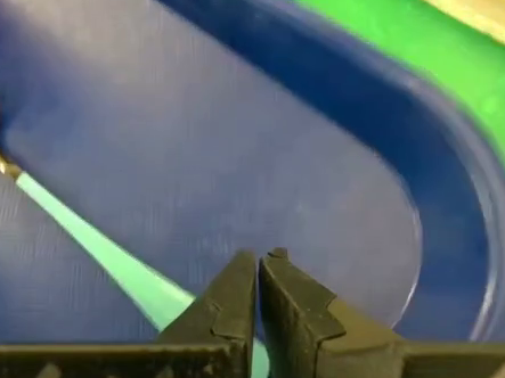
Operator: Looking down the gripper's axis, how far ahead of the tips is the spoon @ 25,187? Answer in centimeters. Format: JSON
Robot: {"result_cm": 4.1}
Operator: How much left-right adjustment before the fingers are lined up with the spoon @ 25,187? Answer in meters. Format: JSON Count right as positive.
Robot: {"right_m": -0.088}
